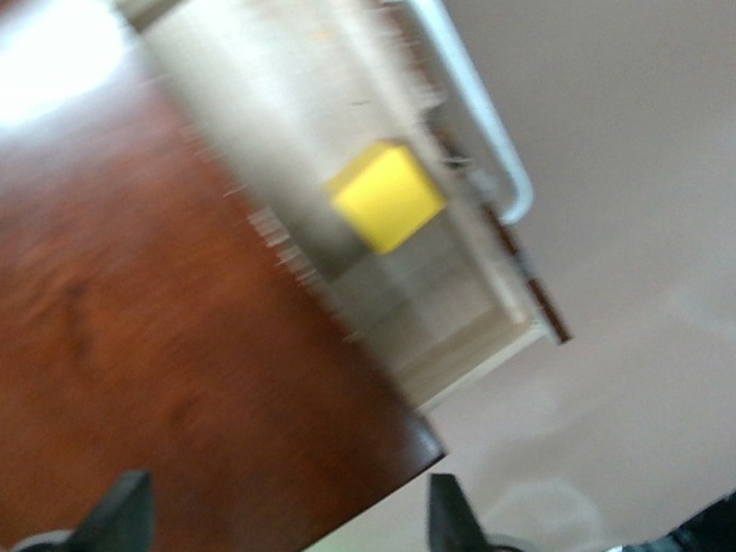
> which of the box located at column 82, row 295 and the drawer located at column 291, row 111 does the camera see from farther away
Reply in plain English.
For the box located at column 82, row 295 versus the drawer located at column 291, row 111, the deeper object is the drawer.
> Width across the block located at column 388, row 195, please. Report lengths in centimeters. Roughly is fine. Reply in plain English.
The block located at column 388, row 195 has a width of 6 cm.
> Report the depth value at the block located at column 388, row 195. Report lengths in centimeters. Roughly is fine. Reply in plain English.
The block located at column 388, row 195 appears at a camera distance of 33 cm.
